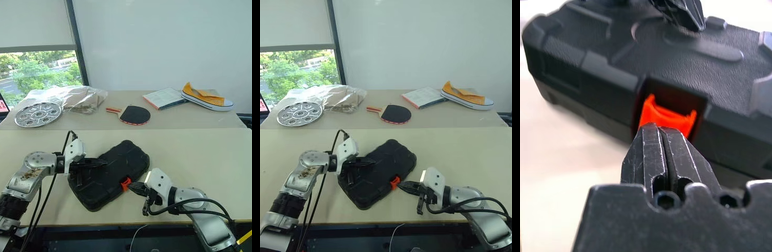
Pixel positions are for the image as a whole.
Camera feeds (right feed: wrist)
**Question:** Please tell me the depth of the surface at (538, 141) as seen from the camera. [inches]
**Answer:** The camera is 7.1 inches from the surface at (538, 141).

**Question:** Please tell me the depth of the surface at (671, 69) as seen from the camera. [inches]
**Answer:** The camera is 5.3 inches from the surface at (671, 69).

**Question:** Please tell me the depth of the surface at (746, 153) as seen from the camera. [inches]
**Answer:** The camera is 4.8 inches from the surface at (746, 153).

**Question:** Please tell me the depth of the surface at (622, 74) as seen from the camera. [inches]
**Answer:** The camera is 5.2 inches from the surface at (622, 74).

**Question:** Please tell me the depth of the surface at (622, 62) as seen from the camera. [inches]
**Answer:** The camera is 5.5 inches from the surface at (622, 62).

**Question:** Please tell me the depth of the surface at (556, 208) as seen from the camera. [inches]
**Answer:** The camera is 5.9 inches from the surface at (556, 208).

